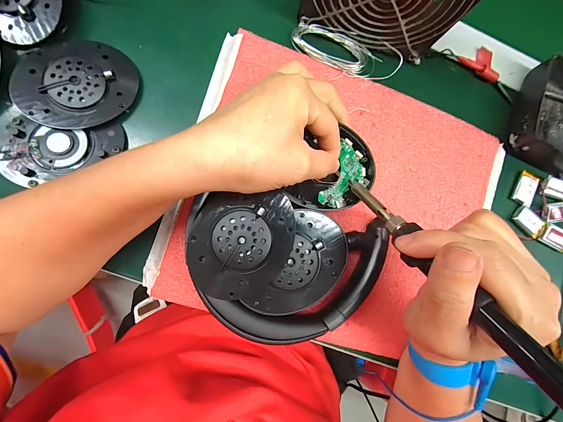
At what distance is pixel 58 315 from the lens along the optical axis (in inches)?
34.86

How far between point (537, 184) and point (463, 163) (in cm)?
8.3

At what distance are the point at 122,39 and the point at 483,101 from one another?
0.340 m

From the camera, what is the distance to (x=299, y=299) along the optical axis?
0.683ft

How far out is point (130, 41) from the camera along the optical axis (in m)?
0.232

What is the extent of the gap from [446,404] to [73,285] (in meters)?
0.278

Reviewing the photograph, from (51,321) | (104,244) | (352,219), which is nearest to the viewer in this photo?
(104,244)

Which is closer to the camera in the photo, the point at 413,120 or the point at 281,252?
the point at 281,252

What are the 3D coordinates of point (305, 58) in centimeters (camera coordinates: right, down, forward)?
(2.1, -13.5, 24.7)

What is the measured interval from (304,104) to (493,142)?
0.710 feet

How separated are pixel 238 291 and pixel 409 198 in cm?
17.1

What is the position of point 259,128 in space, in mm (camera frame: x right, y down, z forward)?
(-12, -45, 153)

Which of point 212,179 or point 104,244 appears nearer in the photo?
point 212,179

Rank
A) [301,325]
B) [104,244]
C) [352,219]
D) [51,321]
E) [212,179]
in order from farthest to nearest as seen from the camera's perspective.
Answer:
[51,321], [352,219], [301,325], [104,244], [212,179]

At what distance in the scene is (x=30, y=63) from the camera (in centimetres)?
21.1

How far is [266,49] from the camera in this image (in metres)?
0.241

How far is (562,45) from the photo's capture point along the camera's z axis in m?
0.510

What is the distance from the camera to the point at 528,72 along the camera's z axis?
278mm

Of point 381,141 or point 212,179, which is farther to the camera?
point 381,141

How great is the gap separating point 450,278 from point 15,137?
0.298 metres

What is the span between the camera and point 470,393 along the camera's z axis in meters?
0.199

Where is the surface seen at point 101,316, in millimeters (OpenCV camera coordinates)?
(-505, 295, 780)

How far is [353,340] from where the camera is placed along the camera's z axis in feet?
0.789
